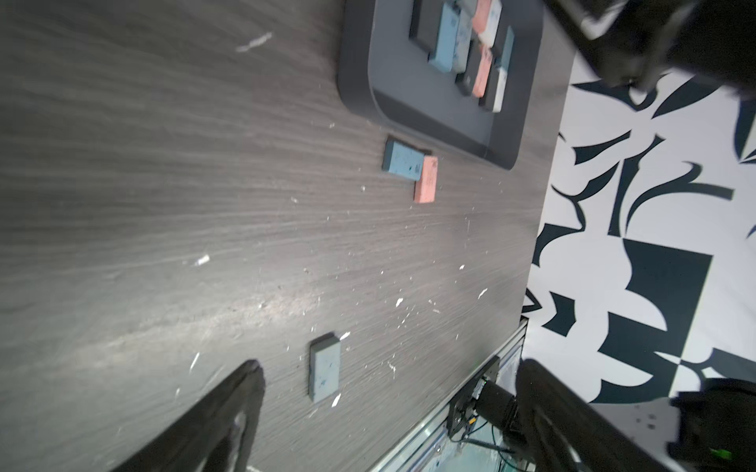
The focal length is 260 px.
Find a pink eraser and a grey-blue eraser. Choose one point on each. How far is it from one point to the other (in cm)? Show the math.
Pink eraser: pixel (426, 184), depth ~ 27.1 cm
Grey-blue eraser: pixel (324, 349), depth ~ 21.4 cm
Difference in the image plane ~ 16.3 cm
Depth difference = 27.1 - 21.4 = 5.7 cm
Distance = sqrt(difference in the image plane**2 + depth difference**2) = sqrt(16.3**2 + 5.7**2) = 17.3 cm
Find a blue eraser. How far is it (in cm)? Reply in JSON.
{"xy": [403, 159], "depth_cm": 23.8}
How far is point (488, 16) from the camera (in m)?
0.290
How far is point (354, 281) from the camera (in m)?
0.237
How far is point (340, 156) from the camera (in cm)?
20.0
